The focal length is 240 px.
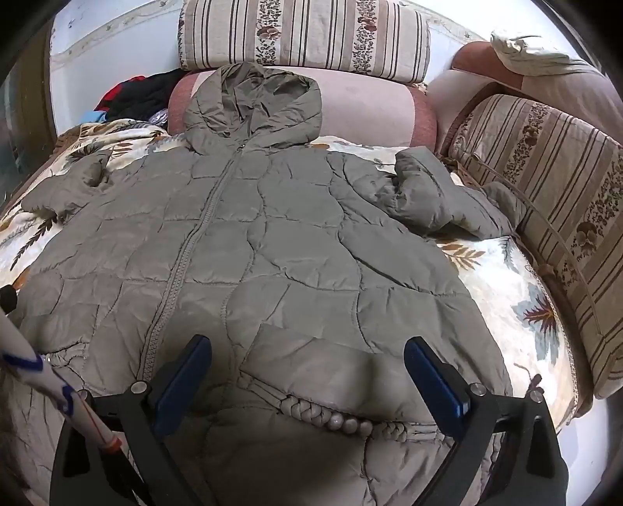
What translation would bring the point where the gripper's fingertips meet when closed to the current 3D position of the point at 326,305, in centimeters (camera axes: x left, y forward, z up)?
(-1.1, 3.8, 1.1)

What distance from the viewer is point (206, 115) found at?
0.347 meters

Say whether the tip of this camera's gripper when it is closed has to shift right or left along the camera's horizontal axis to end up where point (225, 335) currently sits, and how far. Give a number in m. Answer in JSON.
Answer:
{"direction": "left", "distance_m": 0.054}

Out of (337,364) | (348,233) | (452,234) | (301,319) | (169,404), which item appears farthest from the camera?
(452,234)

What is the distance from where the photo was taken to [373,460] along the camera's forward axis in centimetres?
9.9

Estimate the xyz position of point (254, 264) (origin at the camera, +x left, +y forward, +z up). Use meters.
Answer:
(0.043, 0.190, 0.003)

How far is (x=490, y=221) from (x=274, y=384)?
0.423 metres

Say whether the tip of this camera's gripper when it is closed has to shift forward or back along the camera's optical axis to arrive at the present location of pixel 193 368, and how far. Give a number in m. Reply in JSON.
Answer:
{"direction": "back", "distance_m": 0.043}

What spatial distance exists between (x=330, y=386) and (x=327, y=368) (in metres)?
0.011

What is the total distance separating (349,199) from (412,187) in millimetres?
82

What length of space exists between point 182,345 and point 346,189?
269 mm

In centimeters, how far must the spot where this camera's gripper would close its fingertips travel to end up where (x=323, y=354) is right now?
1.6

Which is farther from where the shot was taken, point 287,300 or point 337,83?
point 337,83

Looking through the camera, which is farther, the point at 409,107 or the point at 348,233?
the point at 409,107

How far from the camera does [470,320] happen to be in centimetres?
15.2

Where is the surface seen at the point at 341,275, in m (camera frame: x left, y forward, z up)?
(-0.027, 0.192, -0.006)

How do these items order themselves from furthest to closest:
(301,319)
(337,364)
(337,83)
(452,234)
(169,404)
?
(337,83), (452,234), (301,319), (337,364), (169,404)

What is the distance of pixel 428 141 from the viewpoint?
55.7 cm

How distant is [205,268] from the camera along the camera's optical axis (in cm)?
18.0

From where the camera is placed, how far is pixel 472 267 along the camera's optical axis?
0.867 ft

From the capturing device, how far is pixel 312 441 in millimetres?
103

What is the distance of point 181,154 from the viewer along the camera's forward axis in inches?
13.11

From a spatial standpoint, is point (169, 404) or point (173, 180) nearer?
point (169, 404)

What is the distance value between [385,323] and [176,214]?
0.237 metres

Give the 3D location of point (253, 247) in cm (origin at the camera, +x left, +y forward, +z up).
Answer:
(4.8, 20.7, 1.9)

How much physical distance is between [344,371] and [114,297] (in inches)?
7.10

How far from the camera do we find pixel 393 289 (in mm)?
182
